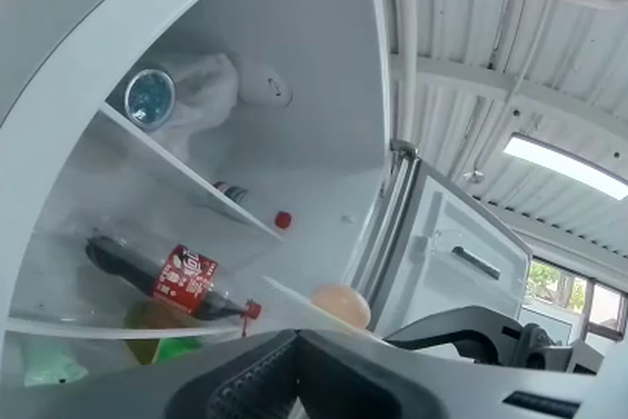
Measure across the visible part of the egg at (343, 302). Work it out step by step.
True size ≈ 5.3 cm
Edge pixels: (317, 289), (369, 316)
Apparent size = sqrt((369 - 317)^2 + (316 - 289)^2) = 59 px
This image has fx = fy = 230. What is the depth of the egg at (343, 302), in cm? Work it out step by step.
Depth = focal length * true size / apparent size = 230 * 5.3 / 59 = 20.7 cm
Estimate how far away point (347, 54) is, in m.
0.259
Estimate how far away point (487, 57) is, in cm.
118.4
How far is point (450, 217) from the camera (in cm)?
43.8
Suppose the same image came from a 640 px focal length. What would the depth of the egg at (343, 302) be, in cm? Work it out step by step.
Depth = focal length * true size / apparent size = 640 * 5.3 / 59 = 57.5 cm
